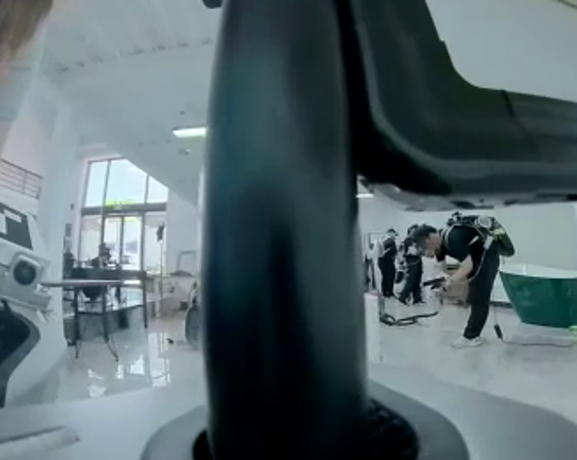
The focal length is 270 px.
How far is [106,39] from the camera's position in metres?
1.852

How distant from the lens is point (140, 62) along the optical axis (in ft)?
7.227

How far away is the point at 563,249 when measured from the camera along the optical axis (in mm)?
2155

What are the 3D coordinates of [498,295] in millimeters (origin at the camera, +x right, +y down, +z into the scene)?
(3357, 1073, 3464)

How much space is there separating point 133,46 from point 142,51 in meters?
0.098

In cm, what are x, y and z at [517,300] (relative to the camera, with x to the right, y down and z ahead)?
(247.7, 78.6, 224.0)

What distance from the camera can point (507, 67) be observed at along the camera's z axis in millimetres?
2056

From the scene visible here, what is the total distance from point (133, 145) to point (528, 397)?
5.186 m

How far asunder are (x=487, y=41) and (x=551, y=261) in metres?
2.641

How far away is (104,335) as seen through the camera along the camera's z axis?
2550 mm

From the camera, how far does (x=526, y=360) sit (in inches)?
54.94

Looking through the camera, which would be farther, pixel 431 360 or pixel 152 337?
pixel 152 337

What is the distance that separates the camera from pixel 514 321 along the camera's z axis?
235.9 cm

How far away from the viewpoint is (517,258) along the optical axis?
2.947 meters

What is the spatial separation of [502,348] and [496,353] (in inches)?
5.66

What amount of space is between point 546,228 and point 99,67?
5.352m

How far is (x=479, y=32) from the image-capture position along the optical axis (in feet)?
5.650

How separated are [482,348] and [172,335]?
333.0 cm

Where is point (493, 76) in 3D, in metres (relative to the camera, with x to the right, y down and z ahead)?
(2.106, -1.631, 2.078)
